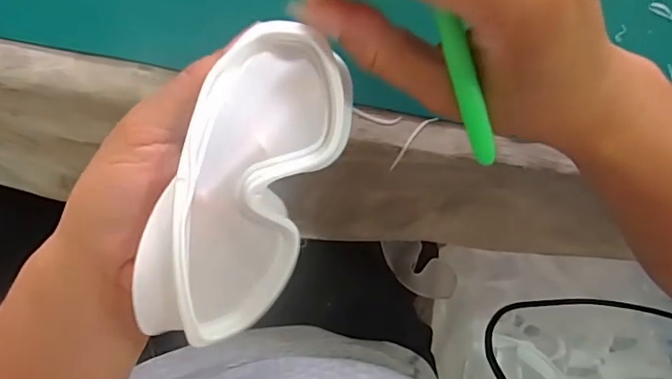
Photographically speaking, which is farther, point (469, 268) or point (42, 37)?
point (469, 268)

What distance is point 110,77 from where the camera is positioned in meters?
0.29

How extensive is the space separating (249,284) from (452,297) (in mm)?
412

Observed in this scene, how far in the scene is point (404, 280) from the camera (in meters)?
0.59

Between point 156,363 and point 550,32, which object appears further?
point 156,363

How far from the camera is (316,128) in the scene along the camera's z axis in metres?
0.19

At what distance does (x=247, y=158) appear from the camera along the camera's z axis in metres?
0.18

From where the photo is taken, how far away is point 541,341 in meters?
0.73

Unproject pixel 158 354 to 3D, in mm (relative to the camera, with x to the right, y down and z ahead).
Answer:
(-118, 110, 358)

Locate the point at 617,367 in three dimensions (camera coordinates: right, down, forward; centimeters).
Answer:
(42.1, 26.6, 80.3)

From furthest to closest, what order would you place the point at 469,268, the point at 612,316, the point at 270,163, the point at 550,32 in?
1. the point at 612,316
2. the point at 469,268
3. the point at 270,163
4. the point at 550,32

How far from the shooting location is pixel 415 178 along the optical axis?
0.41 meters

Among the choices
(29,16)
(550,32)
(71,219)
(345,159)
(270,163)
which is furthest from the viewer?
(345,159)

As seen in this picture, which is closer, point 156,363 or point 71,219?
point 71,219

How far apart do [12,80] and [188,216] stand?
183 mm

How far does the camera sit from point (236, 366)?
34.4 cm

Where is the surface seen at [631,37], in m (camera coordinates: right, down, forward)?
(0.170, -0.088, 0.310)

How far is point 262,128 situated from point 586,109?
0.391 feet

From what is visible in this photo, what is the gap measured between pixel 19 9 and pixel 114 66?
0.194 feet

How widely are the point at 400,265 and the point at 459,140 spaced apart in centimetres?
31.4

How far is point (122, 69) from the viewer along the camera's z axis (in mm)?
290

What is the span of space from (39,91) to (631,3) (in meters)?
0.34

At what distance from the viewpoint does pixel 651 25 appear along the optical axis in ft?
1.03
